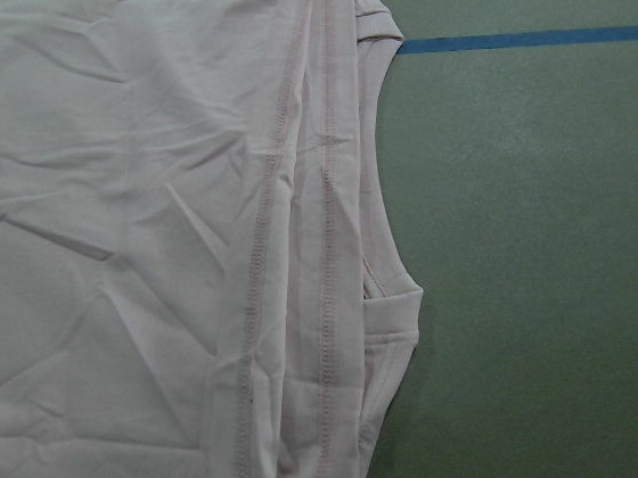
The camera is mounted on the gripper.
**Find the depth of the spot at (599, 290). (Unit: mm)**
233 millimetres.

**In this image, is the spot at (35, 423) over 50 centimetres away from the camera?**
No.

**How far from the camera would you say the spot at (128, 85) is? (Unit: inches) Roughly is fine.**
13 inches.

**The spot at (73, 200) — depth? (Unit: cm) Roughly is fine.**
29 centimetres.

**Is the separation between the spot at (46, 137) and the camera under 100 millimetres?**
No.

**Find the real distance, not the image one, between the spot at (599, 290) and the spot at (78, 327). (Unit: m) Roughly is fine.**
0.25 metres.

